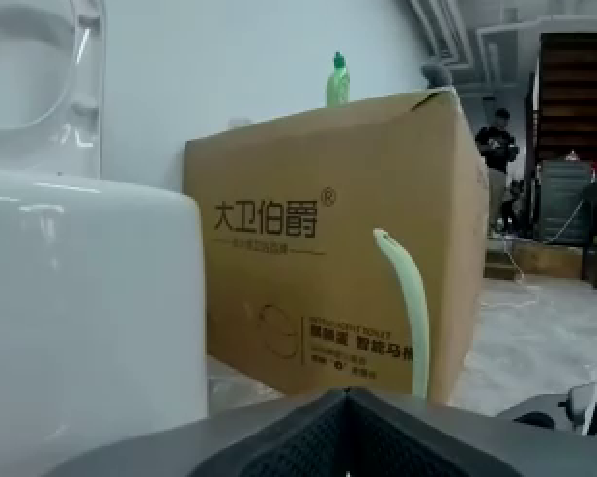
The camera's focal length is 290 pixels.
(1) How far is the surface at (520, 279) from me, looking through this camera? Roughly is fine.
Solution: 195 cm
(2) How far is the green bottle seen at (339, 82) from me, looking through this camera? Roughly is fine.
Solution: 69 cm
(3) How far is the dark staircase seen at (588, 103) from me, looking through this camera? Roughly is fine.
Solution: 246 cm
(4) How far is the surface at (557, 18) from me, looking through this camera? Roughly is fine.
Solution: 182 cm
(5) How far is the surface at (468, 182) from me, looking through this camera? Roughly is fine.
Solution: 46 cm
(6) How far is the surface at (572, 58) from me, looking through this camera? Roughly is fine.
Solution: 222 cm
